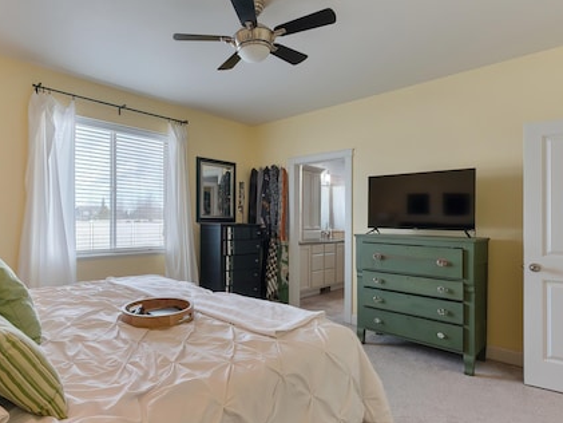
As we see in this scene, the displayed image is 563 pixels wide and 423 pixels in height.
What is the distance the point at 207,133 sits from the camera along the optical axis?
4662 mm

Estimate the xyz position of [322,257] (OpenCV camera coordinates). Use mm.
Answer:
(647, 797, 6301)

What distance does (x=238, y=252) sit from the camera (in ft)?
14.3

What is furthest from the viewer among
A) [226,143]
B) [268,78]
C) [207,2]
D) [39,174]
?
[226,143]

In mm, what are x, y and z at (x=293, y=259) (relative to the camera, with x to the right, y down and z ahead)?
(121, 662, 5020)

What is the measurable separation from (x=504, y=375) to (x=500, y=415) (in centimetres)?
78

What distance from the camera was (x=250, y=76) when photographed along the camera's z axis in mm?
3515

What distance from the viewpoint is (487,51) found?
3.33 m

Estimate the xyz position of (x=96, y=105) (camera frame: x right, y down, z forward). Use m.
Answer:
(-1.94, -1.11, 3.48)

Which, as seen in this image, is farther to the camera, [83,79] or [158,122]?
[158,122]

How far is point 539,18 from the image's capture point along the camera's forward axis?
112 inches

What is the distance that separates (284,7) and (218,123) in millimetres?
2555

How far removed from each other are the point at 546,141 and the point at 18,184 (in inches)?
169

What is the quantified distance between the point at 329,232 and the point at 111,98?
14.8ft

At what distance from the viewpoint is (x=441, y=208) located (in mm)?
3568

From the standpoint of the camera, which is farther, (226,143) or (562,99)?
(226,143)

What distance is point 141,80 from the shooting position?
346 cm

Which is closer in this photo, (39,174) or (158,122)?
(39,174)

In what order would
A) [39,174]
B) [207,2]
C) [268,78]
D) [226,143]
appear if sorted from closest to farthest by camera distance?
[207,2]
[39,174]
[268,78]
[226,143]

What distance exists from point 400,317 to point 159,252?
8.66ft

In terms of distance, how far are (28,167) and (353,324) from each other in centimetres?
379

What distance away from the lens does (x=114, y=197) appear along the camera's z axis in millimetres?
3674

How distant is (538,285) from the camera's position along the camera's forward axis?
3007 millimetres
